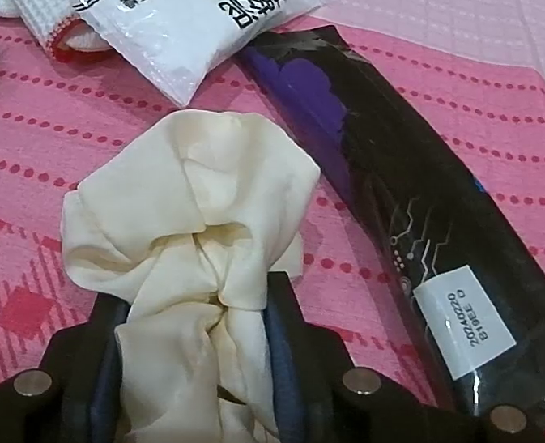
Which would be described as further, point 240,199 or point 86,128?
point 86,128

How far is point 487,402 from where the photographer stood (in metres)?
0.104

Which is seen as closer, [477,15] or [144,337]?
[144,337]

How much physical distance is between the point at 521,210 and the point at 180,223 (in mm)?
116

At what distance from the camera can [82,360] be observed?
0.267ft

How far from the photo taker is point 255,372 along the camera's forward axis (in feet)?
0.311

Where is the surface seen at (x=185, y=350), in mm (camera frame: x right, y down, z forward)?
(-16, 25, 93)

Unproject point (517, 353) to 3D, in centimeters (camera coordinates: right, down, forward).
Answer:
(6.1, 3.3, 11.0)

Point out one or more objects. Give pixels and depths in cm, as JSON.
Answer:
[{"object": "cream satin scrunchie", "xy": [190, 197], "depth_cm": 10.6}]

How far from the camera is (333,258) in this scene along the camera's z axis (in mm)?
140

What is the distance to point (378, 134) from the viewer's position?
0.145 meters

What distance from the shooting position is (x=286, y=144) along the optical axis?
4.67 inches

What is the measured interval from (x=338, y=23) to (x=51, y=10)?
11.7cm

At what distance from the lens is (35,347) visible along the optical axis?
11.3cm

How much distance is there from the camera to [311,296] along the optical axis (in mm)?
133

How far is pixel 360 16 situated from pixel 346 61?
49 mm

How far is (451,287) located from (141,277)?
0.074 meters

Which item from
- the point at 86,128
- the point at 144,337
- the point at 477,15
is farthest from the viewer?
the point at 477,15
